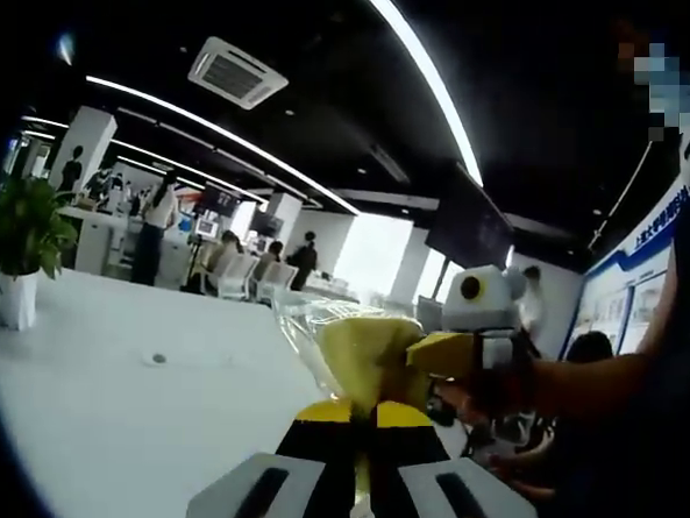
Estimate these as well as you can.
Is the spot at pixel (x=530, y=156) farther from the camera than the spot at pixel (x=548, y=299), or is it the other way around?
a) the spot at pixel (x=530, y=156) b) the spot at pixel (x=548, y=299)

b

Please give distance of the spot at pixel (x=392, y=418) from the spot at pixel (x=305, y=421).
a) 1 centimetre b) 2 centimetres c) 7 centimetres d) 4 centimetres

d

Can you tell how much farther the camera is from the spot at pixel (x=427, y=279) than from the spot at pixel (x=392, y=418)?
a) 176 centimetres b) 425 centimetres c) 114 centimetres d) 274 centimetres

b

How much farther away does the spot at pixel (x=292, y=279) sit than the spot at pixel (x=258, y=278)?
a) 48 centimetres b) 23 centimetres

a

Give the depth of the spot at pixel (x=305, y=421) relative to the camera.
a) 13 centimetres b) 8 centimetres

b

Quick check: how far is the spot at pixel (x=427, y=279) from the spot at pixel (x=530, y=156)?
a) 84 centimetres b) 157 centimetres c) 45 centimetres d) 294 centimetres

d

